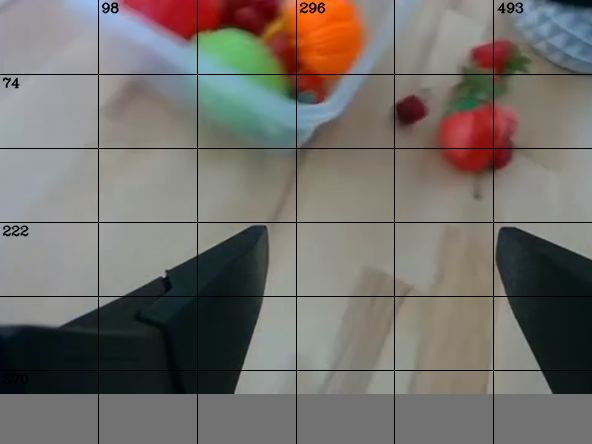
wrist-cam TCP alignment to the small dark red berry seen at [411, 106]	35 mm right and 1 mm up
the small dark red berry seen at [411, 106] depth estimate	289 mm
